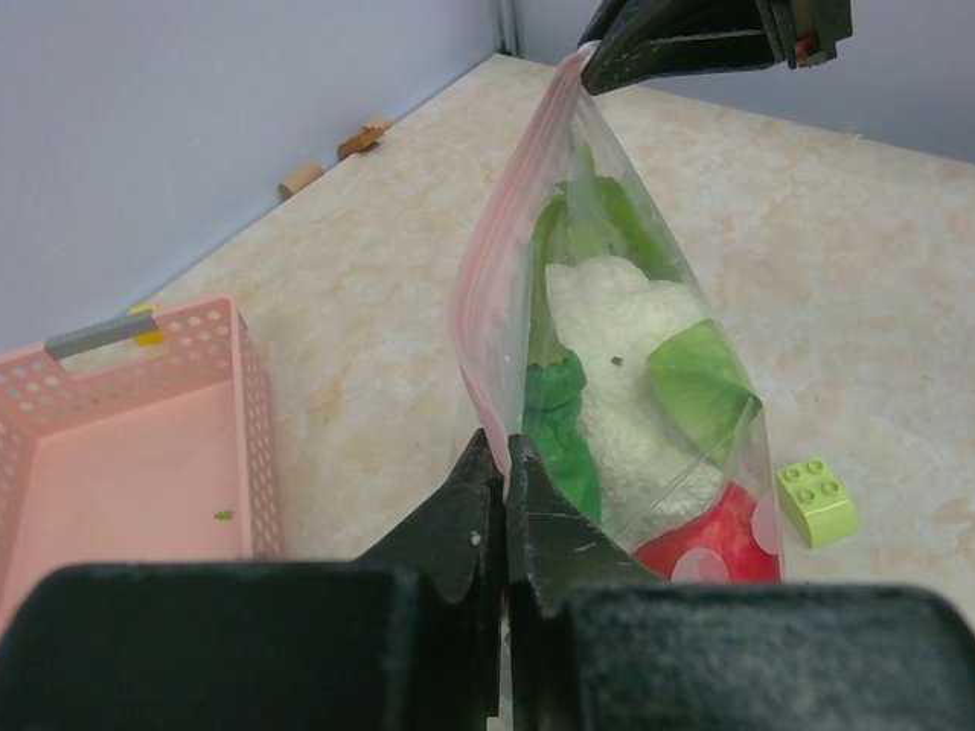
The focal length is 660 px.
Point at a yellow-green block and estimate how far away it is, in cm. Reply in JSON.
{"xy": [817, 503], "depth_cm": 39.6}
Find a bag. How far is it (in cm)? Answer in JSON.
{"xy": [602, 372], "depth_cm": 21.2}
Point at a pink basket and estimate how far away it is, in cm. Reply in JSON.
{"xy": [104, 465], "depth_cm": 50.7}
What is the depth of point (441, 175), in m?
0.714
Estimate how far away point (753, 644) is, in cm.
3.1
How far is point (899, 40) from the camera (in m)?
0.643
